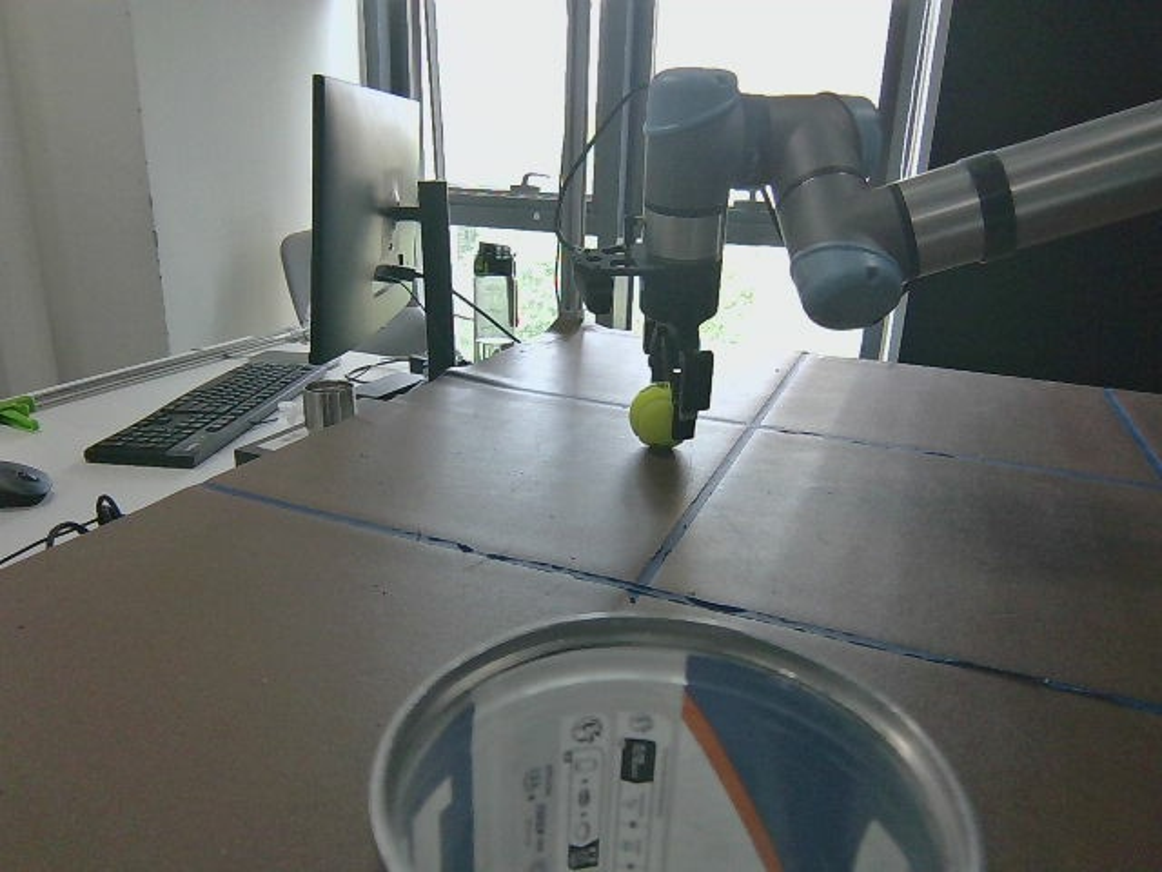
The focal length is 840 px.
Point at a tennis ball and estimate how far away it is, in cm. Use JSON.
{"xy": [650, 409], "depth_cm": 81.9}
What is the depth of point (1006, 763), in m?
0.424
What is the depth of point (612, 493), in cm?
73.9
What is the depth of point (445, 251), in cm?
119.0
